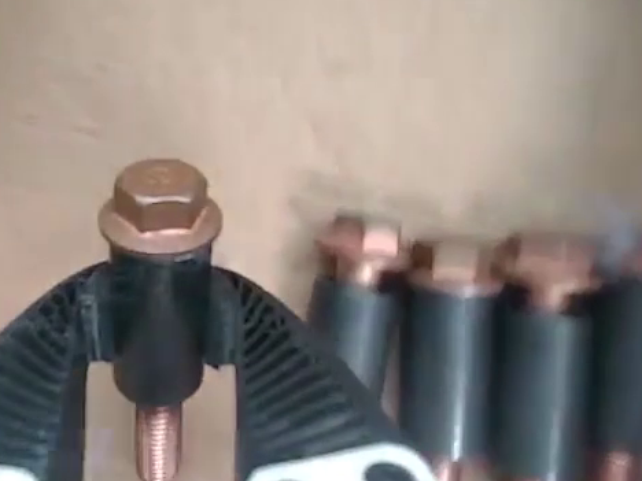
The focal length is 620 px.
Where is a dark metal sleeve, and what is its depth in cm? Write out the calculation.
Position in the image: (447, 329)
Endpoints: (441, 456), (449, 293)
Apparent size = √((449 - 441)² + (456 - 293)²) = 163 px
True size ≈ 3.5 cm
Depth = focal length · true size / apparent size = 620 · 3.5 / 163 = 13.3 cm
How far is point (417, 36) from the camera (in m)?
0.154
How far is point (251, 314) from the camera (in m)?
0.109
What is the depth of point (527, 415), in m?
0.130
